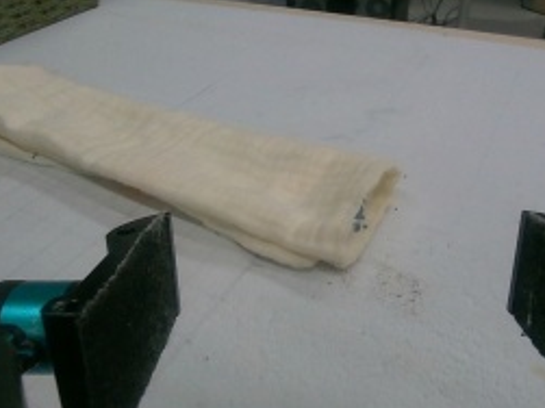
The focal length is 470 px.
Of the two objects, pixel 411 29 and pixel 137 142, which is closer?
pixel 137 142

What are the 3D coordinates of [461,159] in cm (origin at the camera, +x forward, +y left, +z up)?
(26.9, -10.9, 2.6)

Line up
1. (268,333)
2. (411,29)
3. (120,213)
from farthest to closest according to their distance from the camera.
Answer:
(411,29)
(120,213)
(268,333)

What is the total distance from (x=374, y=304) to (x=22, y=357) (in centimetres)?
14.9

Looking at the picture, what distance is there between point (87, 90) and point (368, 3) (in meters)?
1.60

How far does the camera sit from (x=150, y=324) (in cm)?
8.8

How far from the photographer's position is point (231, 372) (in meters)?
0.17

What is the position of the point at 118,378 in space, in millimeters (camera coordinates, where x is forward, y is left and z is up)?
(73, 24, -27)

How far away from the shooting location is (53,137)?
28.1 centimetres

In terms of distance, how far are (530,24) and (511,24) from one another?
0.09 m

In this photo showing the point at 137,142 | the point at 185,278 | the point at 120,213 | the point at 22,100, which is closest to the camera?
the point at 185,278

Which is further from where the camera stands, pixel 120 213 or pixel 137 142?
pixel 137 142

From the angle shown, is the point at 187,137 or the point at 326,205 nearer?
the point at 326,205

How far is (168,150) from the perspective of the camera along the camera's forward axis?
26.5cm

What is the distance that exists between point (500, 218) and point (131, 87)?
28.5 centimetres

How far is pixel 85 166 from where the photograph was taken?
263 mm

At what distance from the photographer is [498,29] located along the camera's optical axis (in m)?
2.18

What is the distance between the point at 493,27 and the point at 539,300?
249.3 centimetres

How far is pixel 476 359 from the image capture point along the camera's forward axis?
0.558 feet

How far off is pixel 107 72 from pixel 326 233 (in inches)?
11.36

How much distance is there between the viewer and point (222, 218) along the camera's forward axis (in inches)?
8.81

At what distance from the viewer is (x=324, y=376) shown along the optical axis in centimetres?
17.0

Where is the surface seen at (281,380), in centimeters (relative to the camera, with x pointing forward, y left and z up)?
(17.1, -0.3, -6.5)
